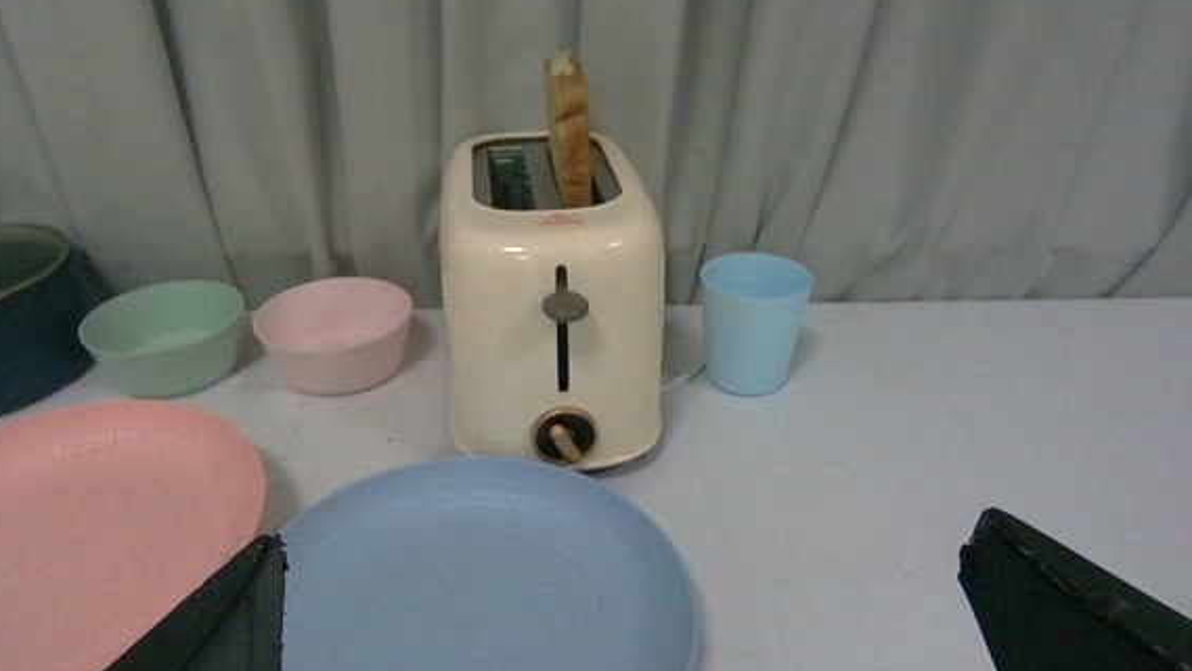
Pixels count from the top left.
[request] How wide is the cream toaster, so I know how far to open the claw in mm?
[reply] roughly 124mm
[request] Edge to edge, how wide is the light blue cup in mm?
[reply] roughly 64mm
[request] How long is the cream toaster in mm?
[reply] roughly 190mm
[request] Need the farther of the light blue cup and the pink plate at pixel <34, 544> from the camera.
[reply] the light blue cup
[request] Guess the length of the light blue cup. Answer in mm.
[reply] roughly 105mm
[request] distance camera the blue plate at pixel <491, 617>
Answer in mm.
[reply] roughly 423mm
